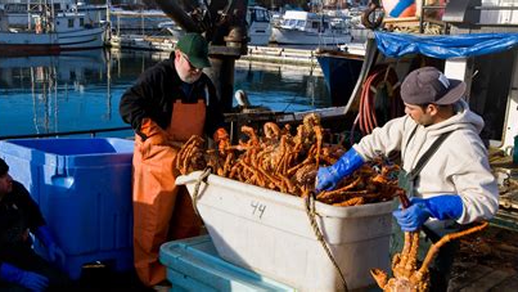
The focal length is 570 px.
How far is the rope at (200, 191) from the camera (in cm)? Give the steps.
Endpoints: (210, 169), (202, 224)
Real size: about 33.2 cm
Apparent size = sqrt((210 - 202)^2 + (224 - 169)^2) = 56 px
Distance = focal length * real size / apparent size = 570 * 33.2 / 56 = 337.9 cm
